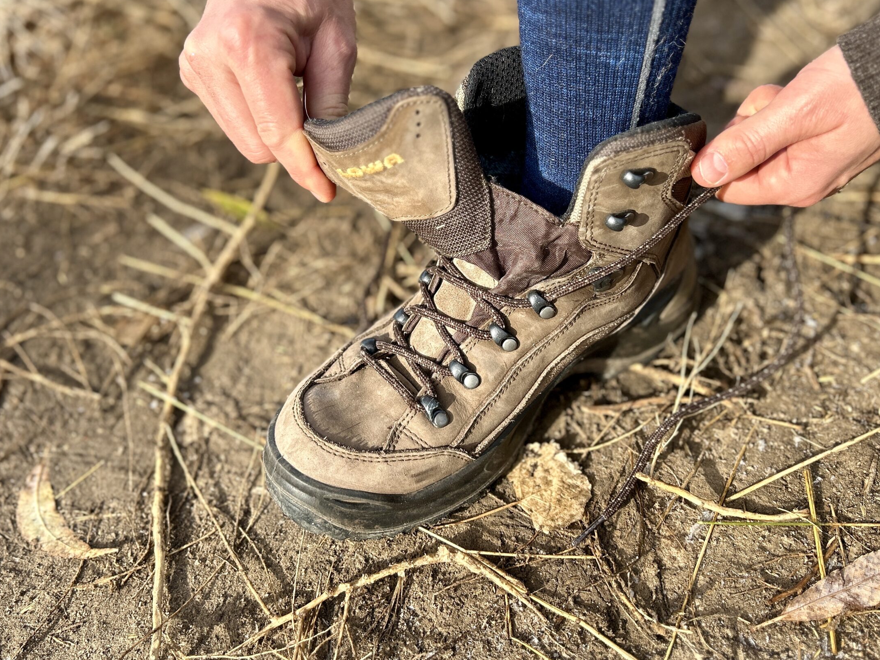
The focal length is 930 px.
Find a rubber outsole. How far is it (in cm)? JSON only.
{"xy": [466, 480], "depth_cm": 51.7}
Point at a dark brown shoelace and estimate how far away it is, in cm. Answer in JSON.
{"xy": [488, 332], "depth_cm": 51.1}
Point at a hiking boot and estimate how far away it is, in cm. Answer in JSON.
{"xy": [481, 299], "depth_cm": 50.7}
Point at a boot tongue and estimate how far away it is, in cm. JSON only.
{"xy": [411, 168], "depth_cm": 45.9}
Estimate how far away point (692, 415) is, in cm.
57.2
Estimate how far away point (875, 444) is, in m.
0.538
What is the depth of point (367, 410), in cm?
50.7
